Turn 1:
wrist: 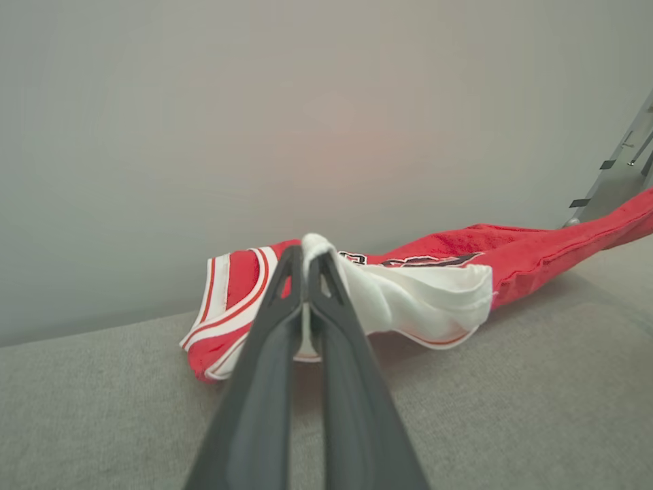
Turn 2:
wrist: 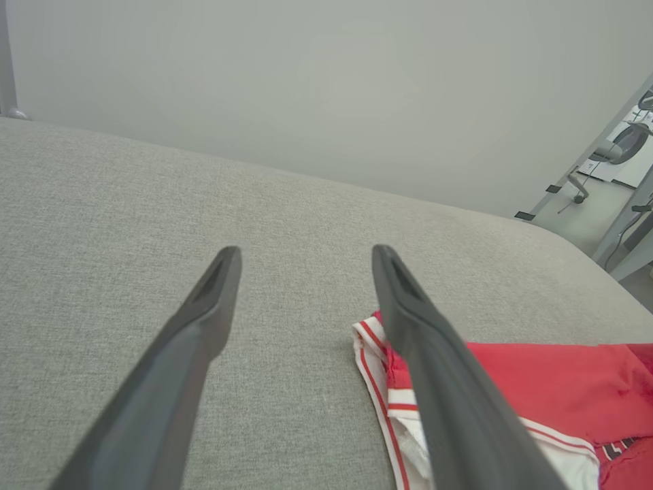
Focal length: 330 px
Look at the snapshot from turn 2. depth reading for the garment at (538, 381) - 0.30 m.
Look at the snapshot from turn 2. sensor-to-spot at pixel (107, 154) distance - 0.33 m.
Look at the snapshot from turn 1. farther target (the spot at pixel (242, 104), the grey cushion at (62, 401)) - The spot at pixel (242, 104).
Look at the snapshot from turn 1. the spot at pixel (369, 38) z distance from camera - 0.37 m.
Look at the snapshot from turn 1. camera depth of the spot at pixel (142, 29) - 0.28 m.
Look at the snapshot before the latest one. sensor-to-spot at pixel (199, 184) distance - 0.39 m.
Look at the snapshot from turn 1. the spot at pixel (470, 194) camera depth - 0.58 m.
